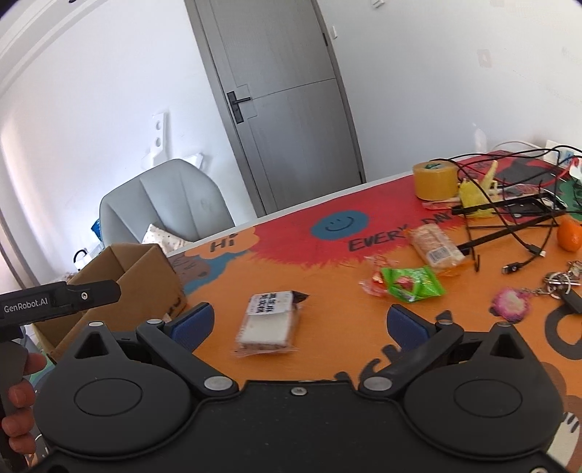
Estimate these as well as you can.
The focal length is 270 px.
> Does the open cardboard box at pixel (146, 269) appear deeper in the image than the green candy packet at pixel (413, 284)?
yes
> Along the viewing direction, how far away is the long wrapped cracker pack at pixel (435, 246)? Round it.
Around 28cm.
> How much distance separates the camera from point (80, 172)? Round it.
Somewhere near 161cm.
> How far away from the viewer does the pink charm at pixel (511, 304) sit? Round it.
20cm, roughly.
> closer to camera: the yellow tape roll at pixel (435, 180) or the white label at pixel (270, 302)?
the white label
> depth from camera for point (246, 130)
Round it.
175cm from the camera.
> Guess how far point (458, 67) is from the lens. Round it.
The camera is 63cm from point (458, 67).
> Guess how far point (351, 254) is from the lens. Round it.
I'd estimate 36cm.
